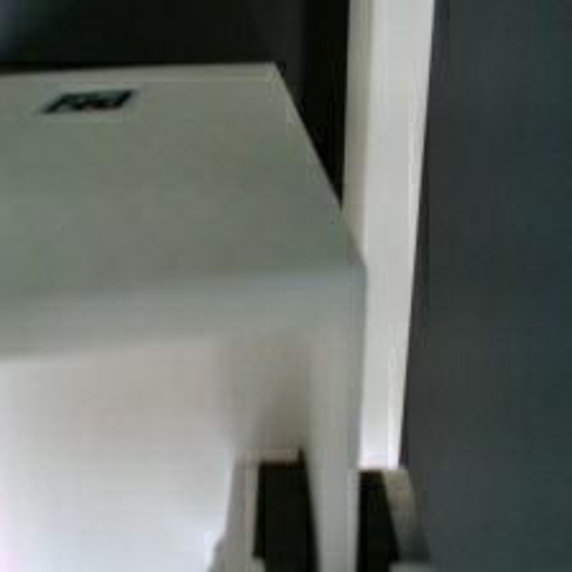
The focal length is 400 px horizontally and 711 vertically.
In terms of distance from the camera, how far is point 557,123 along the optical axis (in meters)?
0.181

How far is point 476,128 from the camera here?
0.176m

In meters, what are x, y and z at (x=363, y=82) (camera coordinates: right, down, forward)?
(0.027, -0.041, 0.147)

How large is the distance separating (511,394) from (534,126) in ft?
0.257

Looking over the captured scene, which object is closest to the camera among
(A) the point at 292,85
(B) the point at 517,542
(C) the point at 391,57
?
(C) the point at 391,57

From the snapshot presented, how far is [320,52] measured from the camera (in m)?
0.160

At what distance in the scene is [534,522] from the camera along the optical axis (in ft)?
0.764

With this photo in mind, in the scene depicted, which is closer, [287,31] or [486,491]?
[287,31]

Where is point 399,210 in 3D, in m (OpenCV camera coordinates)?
(0.040, -0.015, 0.148)

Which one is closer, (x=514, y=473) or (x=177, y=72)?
(x=177, y=72)

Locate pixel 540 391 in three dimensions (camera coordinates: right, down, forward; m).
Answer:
(0.131, 0.033, 0.213)

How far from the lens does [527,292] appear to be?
0.649ft

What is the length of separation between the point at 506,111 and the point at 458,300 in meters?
0.052

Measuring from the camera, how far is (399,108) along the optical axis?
0.141 metres

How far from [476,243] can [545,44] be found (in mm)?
54

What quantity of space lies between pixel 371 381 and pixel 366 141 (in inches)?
2.13

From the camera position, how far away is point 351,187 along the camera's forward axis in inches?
6.41

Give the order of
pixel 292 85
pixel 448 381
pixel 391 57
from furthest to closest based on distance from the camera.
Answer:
pixel 448 381 > pixel 292 85 > pixel 391 57

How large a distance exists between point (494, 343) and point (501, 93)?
70mm

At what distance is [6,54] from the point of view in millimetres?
147

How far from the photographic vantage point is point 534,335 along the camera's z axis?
0.670 ft

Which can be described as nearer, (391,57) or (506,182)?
(391,57)

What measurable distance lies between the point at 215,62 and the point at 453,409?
0.489 feet
